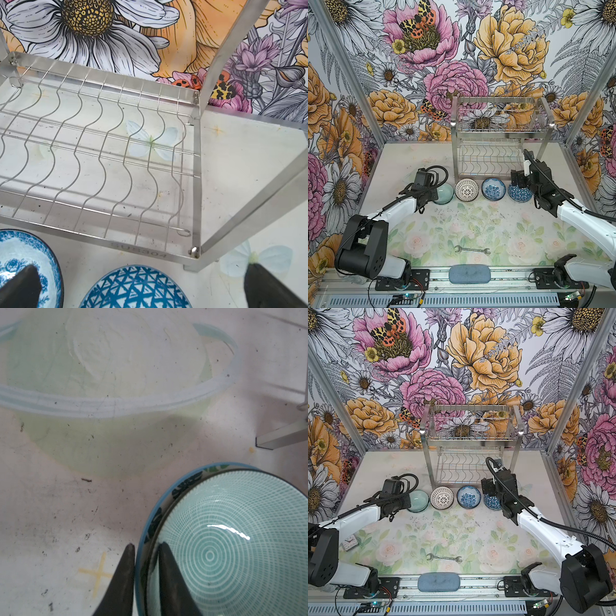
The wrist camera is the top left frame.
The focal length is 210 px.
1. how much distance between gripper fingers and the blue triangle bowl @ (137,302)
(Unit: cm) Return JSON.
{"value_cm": 14}
